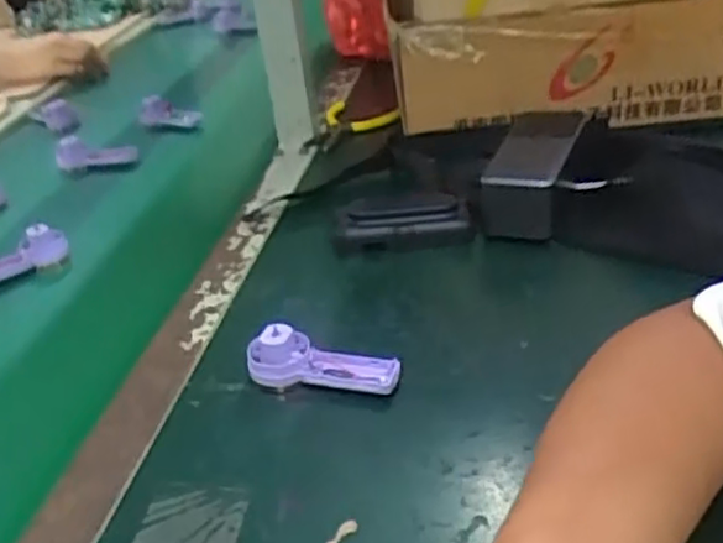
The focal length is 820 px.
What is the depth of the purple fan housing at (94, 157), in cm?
89.3
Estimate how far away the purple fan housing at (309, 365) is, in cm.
49.4
